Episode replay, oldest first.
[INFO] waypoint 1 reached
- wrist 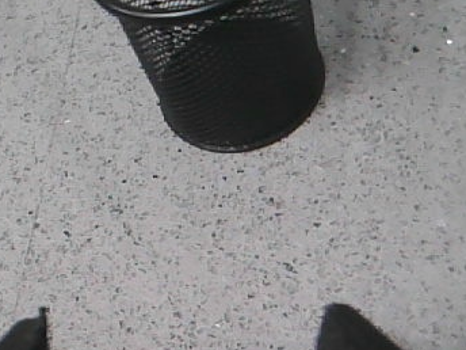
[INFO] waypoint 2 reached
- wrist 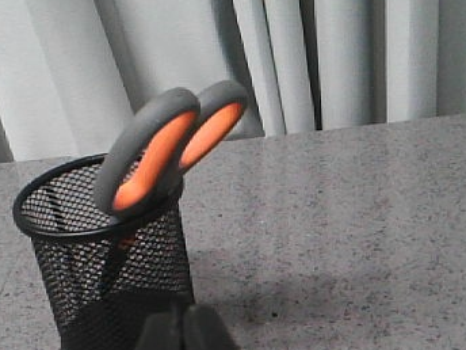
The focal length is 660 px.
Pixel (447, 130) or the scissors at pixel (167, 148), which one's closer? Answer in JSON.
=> {"answer": "scissors at pixel (167, 148)"}
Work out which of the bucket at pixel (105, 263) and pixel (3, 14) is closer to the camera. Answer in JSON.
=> {"answer": "bucket at pixel (105, 263)"}
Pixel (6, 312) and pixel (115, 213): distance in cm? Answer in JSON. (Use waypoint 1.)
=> {"answer_cm": 6.6}
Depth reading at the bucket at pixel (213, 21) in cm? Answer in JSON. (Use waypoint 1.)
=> {"answer_cm": 23.6}
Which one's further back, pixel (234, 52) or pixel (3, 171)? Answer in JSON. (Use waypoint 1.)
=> {"answer": "pixel (3, 171)"}
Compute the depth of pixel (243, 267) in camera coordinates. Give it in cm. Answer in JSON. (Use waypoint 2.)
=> {"answer_cm": 43.0}
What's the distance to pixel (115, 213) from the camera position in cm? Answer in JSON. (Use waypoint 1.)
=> {"answer_cm": 30.8}
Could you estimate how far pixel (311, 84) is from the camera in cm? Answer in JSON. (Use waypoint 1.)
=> {"answer_cm": 30.5}
